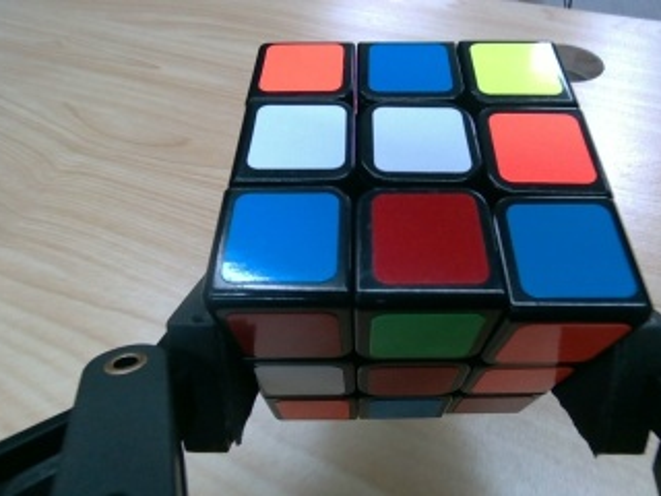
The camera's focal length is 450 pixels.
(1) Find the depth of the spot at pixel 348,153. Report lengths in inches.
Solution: 2.8 in.
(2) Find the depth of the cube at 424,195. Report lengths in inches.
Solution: 2.6 in.
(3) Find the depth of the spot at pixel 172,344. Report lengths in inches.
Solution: 2.8 in.
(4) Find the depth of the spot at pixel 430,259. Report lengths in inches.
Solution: 2.4 in.
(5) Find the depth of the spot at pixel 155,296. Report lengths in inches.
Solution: 7.3 in.
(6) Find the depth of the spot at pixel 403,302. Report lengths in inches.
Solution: 2.3 in.
